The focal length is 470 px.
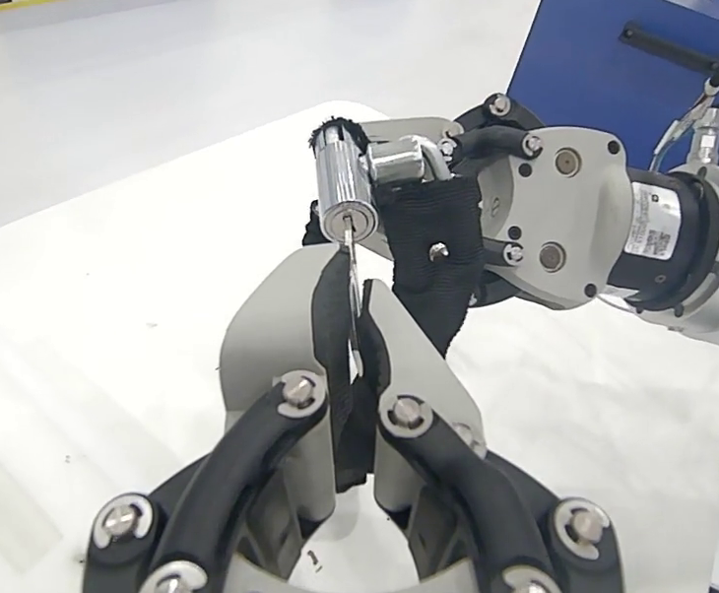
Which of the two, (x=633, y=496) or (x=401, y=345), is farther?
(x=633, y=496)

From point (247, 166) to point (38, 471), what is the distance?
38.6 centimetres

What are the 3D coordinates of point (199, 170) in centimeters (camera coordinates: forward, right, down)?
(52.0, -17.9, -14.0)

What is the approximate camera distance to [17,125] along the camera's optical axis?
1.602m

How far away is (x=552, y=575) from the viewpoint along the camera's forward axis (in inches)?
2.53

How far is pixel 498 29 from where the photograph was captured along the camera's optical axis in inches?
127.55

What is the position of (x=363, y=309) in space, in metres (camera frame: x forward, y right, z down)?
(0.124, 0.001, 0.003)

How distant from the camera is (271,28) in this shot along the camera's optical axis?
2599 mm

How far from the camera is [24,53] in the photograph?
1968 mm

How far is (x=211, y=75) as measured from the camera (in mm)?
2093

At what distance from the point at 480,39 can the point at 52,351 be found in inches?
131.80

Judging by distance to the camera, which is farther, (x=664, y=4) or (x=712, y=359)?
(x=664, y=4)

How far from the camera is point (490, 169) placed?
19.6 cm

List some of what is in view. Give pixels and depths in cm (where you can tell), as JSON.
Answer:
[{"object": "silver cylinder lock", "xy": [342, 180], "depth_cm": 14.2}, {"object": "thin silver key", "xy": [353, 267]}]

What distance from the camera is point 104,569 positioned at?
0.217 ft

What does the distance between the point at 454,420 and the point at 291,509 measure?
0.036 m

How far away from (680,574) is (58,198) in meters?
1.633

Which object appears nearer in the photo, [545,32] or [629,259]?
[629,259]
